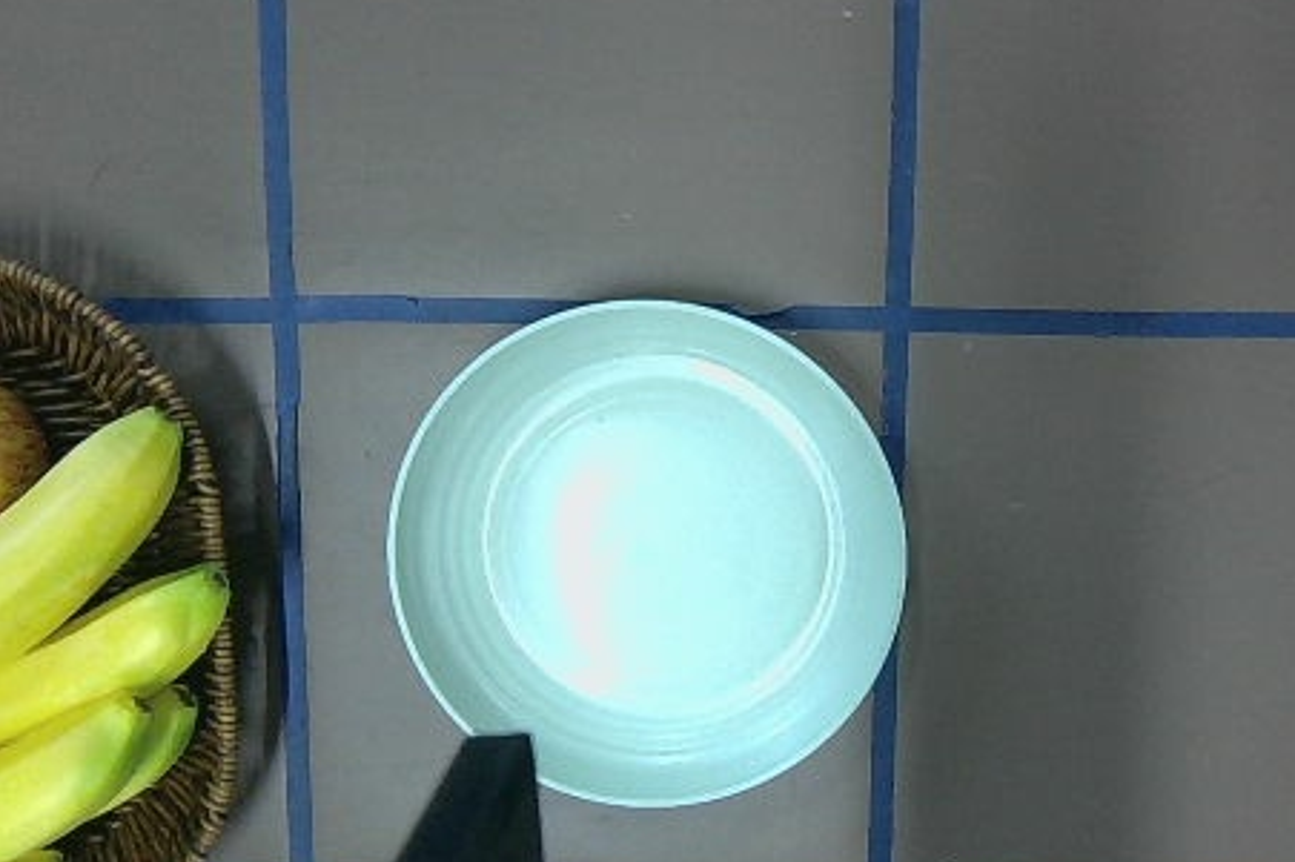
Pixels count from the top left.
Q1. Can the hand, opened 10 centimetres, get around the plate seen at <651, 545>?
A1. No.

